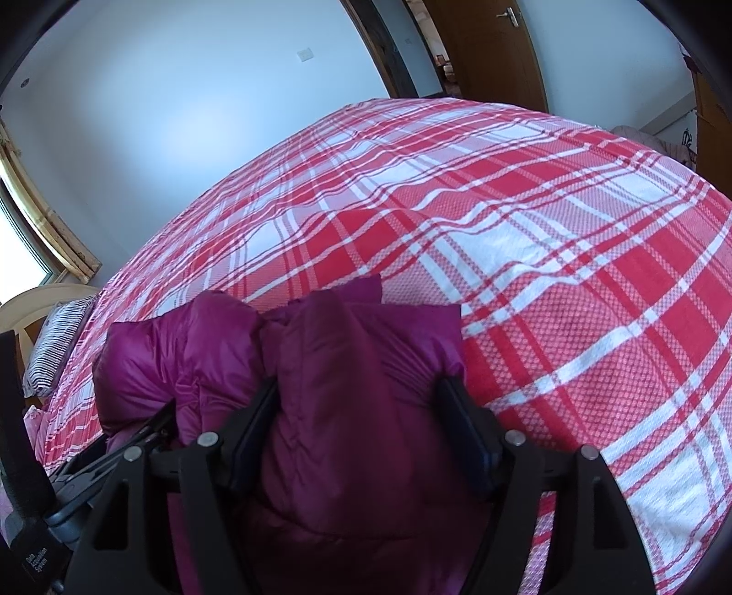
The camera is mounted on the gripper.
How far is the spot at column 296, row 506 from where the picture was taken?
0.070 metres.
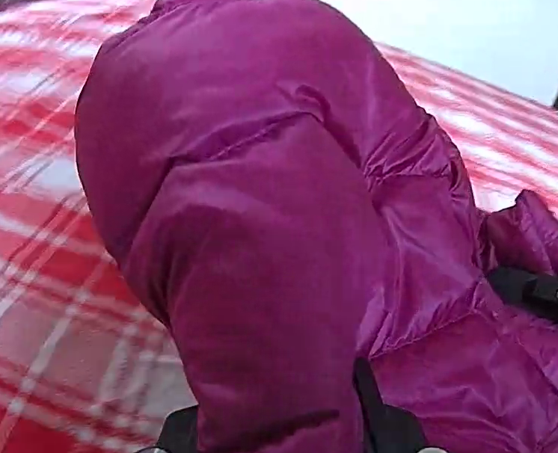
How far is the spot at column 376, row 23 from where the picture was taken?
2.021 metres.
